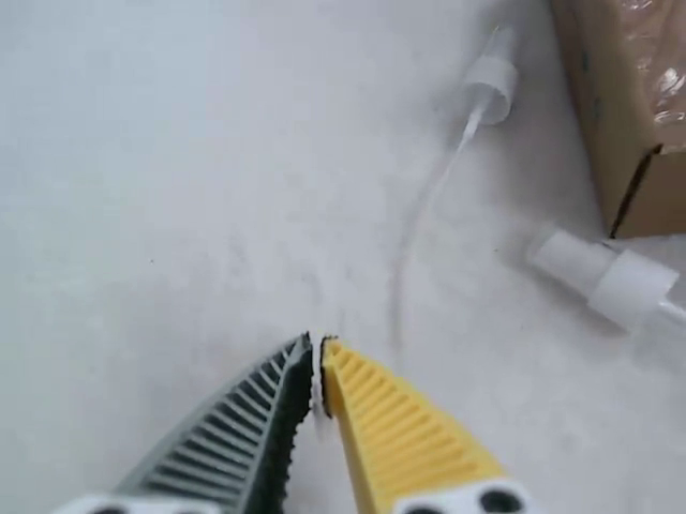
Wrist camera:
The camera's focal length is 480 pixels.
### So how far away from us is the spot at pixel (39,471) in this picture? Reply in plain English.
In camera coordinates, the spot at pixel (39,471) has a depth of 0.195 meters.

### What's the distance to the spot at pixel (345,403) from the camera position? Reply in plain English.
The picture puts the spot at pixel (345,403) at a depth of 0.107 meters.

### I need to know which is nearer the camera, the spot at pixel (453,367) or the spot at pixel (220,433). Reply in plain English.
Of the spot at pixel (453,367) and the spot at pixel (220,433), the one in front from the camera's view is the spot at pixel (220,433).

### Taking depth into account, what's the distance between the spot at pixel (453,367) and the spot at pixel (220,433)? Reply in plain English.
In the real scene, the spot at pixel (453,367) and the spot at pixel (220,433) are separated by 0.094 meters, point to point.

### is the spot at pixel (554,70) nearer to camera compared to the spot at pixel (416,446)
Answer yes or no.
no

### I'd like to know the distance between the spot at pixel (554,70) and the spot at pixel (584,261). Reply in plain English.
The 3D distance between the spot at pixel (554,70) and the spot at pixel (584,261) comes to 0.091 meters.

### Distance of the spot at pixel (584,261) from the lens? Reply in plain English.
From the lens, the spot at pixel (584,261) is about 0.162 meters away.

